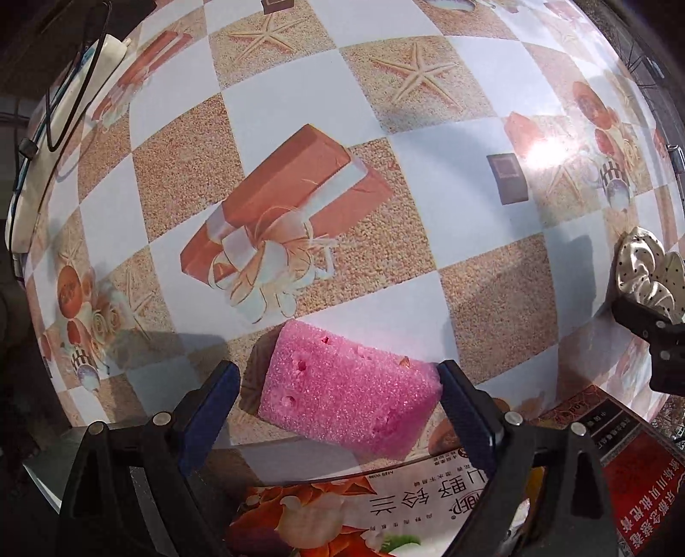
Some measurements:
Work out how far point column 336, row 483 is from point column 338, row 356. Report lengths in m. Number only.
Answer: 0.088
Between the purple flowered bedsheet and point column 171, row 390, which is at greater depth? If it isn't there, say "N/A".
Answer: N/A
